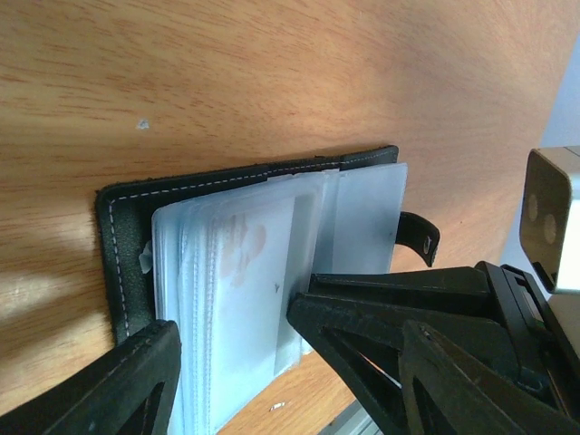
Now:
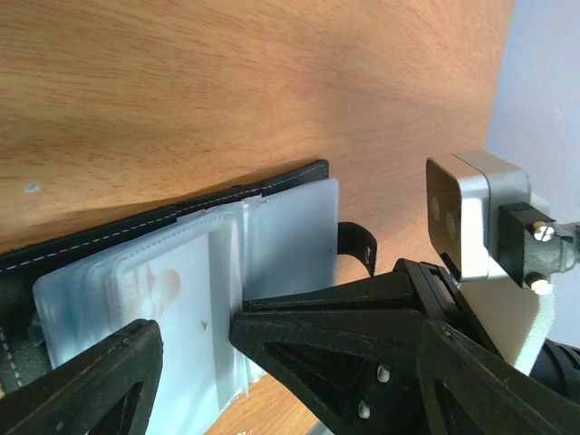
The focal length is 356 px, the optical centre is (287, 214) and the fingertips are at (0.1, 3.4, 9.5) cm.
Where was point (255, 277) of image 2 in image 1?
[323, 251]
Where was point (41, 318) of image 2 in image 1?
[153, 247]
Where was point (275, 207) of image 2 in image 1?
[351, 184]
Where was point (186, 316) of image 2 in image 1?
[264, 274]
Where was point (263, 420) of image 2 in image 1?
[300, 395]
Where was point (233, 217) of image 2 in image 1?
[316, 186]
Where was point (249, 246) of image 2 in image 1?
[323, 218]
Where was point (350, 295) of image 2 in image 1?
[418, 284]
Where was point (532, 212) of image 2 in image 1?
out of view
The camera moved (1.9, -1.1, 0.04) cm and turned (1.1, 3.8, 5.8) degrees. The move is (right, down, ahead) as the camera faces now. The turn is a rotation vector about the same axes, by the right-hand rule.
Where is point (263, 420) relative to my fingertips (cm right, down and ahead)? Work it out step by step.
Match in image 1: (300, 395)
Lens distortion: small
Without the rotation = (300, 395) rotated by (-1.1, -3.8, -5.8) degrees = (295, 402)
Disparity in x = 295 - 263 = 32 px
Pixels from centre = 295 - 287 = 8 px
Depth = (focal length * move right - pixels from centre * move ahead) / disparity = (356 * 1.9 - 8 * 0.04) / 32 = (676.4 - 0.32) / 32 = 676.08 / 32 = 21.1 cm
Right of the camera = (x - centre x) * depth / focal length = (263 - 287) * 21.1 / 356 = -1.4 cm
Down from the camera = (y - centre y) * depth / focal length = (420 - 214) * 21.1 / 356 = 12.2 cm
Offset = (right, down, depth) - fingertips = (-1.4, 12.2, 21.1) - (0.1, 3.4, 9.5) = (-1.5, 8.8, 11.6) cm
Between the fingers? no
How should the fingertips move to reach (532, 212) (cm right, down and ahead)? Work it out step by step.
Match in image 1: out of view, so can't triangulate
Estimated depth ~ 10.9 cm
Right of the camera = (x - centre x) * depth / focal length = (532 - 287) * 10.9 / 356 = 7.5 cm
Down from the camera = (y - centre y) * depth / focal length = (212 - 214) * 10.9 / 356 = -0.1 cm
Offset = (right, down, depth) - fingertips = (7.5, -0.1, 10.9) - (0.1, 3.4, 9.5) = (7.4, -3.5, 1.4) cm
Between the fingers? no
